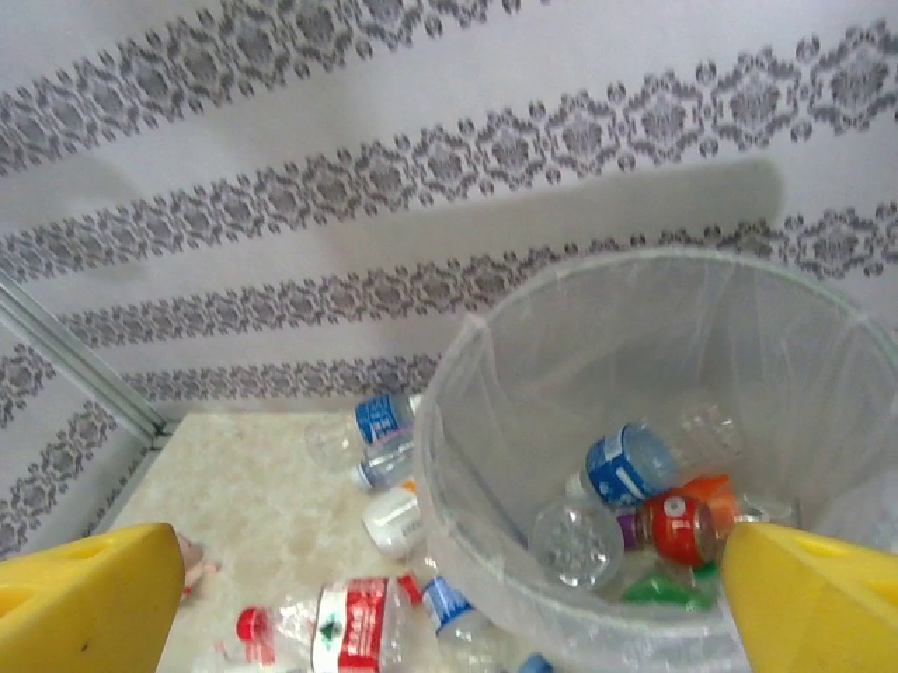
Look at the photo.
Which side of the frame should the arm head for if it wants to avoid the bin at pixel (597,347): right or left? left
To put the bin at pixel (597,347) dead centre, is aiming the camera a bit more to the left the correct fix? no
